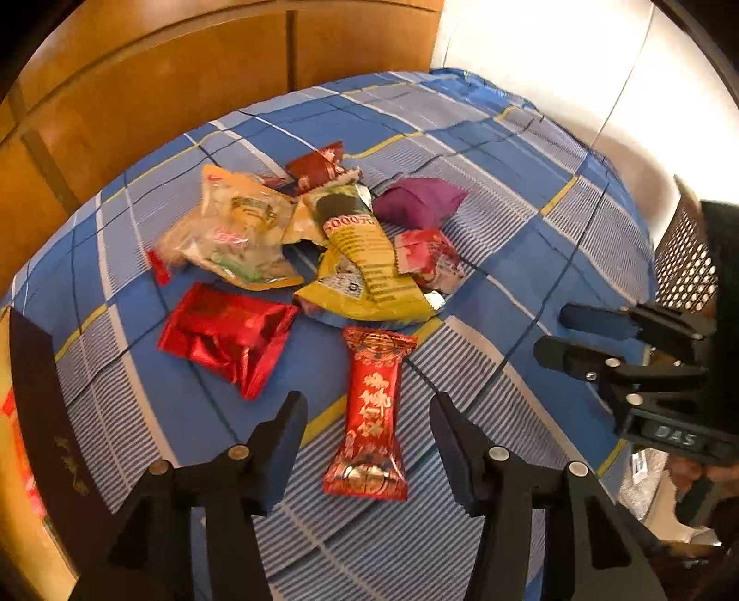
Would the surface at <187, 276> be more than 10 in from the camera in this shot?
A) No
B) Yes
A
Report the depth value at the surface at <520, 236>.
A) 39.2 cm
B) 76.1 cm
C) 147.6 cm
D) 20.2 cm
D
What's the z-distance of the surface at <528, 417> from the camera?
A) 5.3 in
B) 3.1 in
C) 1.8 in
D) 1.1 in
A
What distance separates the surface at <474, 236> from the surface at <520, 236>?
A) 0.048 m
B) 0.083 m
A
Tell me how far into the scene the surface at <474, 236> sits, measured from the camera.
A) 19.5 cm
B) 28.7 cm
A
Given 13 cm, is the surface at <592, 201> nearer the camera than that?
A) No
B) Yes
A
